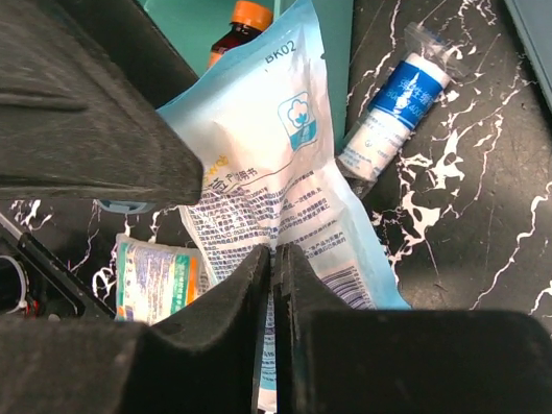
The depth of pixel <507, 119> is 25.0 centimeters.
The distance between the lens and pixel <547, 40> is 23.6 centimeters.
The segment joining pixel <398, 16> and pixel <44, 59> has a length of 24.9 centimeters.
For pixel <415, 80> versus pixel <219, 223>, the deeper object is pixel <415, 80>.
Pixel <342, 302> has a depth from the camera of 9.3 centimeters.
